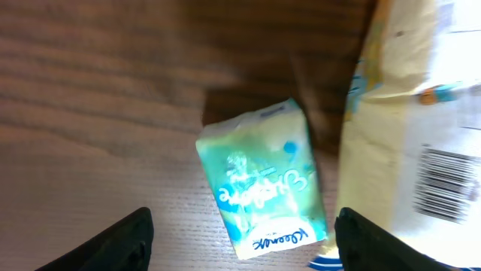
Q: Across the image, toward the white printed packet at (411, 147), which way does the green packet at (254, 150) need to go? Left or right?
A: right
Q: Which way along the image's horizontal axis does the barcode strip need to go to meet the green packet at (254, 150)? Reply with left or right.
A: left
